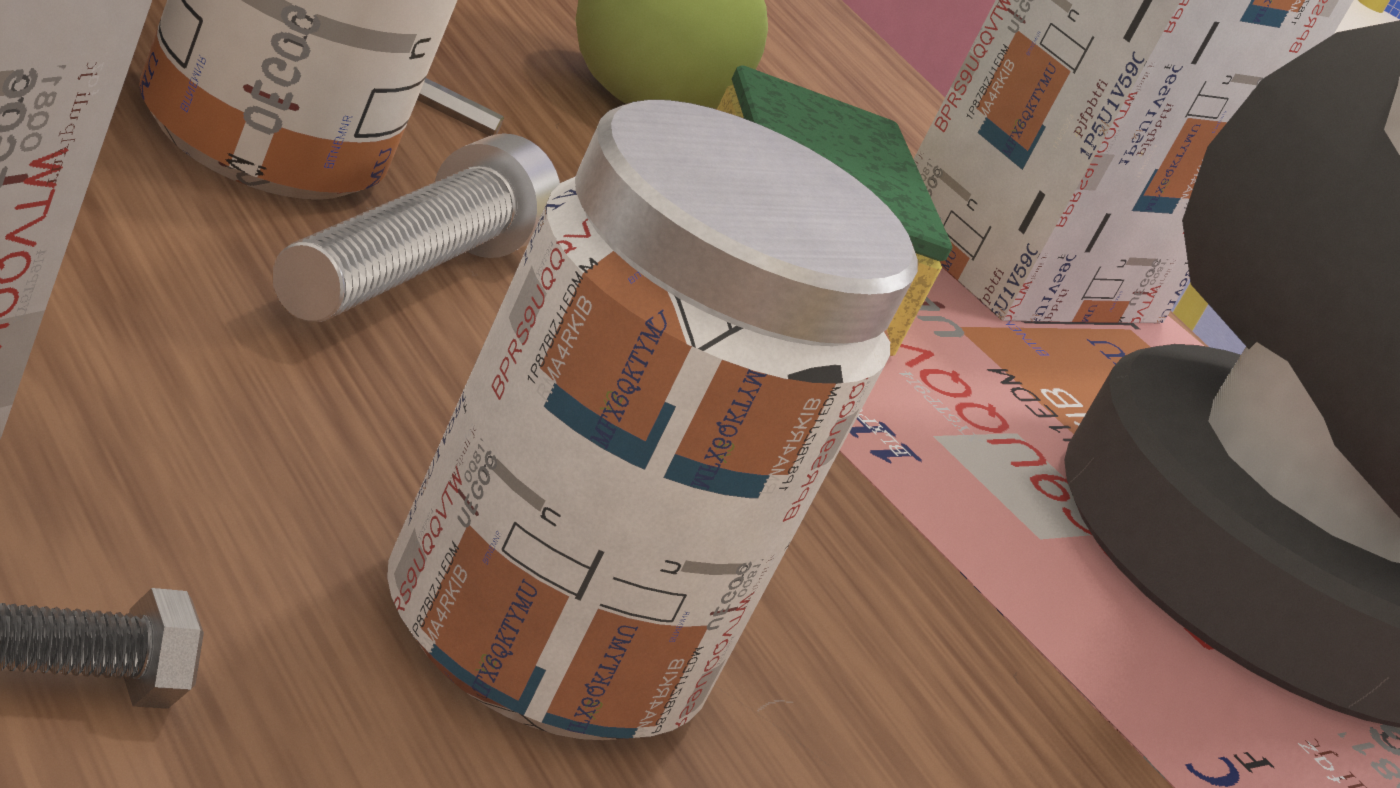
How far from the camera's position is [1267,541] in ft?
2.03

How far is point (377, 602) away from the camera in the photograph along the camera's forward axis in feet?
1.61

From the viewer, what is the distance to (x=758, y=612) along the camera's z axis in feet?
1.81

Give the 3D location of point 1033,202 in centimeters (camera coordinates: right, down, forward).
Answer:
(10.5, -6.0, 75.5)

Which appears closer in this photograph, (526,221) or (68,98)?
(68,98)

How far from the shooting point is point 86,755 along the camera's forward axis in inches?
16.35

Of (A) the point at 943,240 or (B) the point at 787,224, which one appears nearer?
(B) the point at 787,224

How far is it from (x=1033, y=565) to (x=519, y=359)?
221mm

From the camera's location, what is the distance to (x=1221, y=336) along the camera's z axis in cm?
279.6

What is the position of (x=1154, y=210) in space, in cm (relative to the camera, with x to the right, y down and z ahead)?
(14.7, -5.9, 77.7)

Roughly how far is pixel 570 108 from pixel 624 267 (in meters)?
0.34

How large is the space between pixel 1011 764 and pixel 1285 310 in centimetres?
16.3

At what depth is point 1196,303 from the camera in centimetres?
251.1

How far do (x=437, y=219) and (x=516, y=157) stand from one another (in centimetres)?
4.3

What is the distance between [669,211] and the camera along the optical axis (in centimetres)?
42.8

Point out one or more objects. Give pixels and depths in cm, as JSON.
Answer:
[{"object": "bolt", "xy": [420, 229], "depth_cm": 59.2}]

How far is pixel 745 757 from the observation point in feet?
1.64

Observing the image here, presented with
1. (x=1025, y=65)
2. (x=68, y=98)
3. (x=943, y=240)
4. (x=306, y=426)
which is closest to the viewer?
(x=68, y=98)
